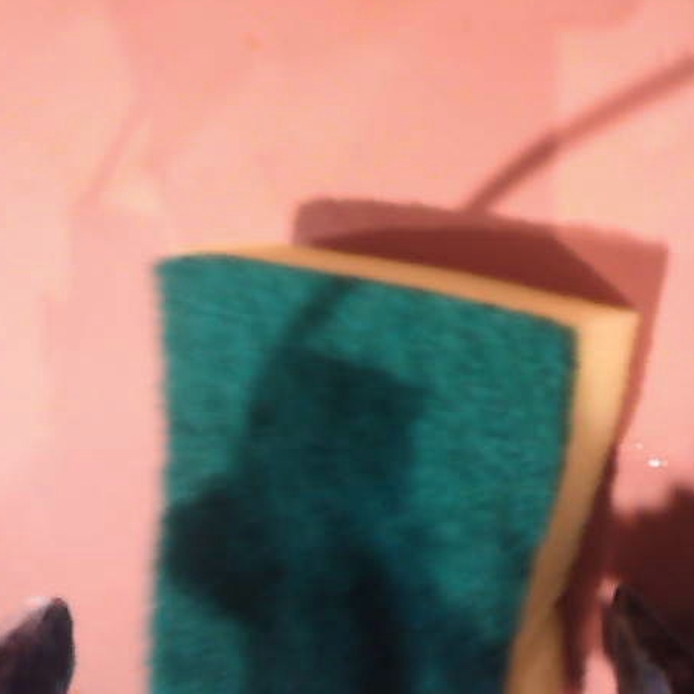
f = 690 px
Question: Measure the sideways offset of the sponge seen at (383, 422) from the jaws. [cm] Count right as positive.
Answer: +0.5

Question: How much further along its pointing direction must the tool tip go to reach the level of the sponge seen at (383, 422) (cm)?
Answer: 1.4

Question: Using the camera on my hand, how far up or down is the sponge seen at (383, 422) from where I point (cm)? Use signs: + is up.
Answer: +1.9

